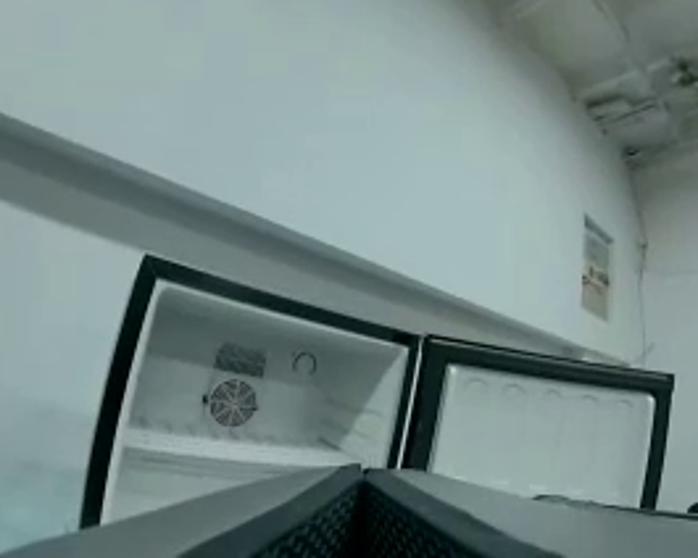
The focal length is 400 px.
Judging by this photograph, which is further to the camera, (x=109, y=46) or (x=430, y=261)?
(x=430, y=261)

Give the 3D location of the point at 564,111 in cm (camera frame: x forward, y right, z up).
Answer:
(200.2, 124.3, 96.9)

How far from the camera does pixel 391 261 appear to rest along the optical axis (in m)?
1.222

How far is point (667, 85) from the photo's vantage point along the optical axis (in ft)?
5.845

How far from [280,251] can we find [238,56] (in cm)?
56.3

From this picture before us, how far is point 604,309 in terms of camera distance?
204.3 cm

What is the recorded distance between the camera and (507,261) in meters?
1.541

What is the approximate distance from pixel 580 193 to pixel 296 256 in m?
1.715

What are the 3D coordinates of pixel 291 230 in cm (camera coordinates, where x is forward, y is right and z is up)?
(105.1, -15.5, 13.0)

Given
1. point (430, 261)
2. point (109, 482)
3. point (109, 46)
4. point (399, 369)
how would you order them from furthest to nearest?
point (430, 261) > point (109, 46) > point (399, 369) > point (109, 482)

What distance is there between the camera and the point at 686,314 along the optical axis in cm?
207.2

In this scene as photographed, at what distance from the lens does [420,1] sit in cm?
141.6

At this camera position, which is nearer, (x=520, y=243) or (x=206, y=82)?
(x=206, y=82)

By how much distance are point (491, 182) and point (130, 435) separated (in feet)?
4.904

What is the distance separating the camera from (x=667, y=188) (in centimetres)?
232.9

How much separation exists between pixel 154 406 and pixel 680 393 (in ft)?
9.217

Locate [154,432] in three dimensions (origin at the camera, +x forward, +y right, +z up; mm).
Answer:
(497, -265, -209)

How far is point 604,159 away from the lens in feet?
7.420

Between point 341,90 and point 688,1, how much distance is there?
2.034m

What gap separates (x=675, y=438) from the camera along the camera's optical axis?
6.353 ft

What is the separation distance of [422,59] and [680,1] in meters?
1.605

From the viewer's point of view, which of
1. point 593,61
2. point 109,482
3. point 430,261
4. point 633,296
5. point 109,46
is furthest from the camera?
point 633,296

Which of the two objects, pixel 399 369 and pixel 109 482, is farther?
pixel 399 369
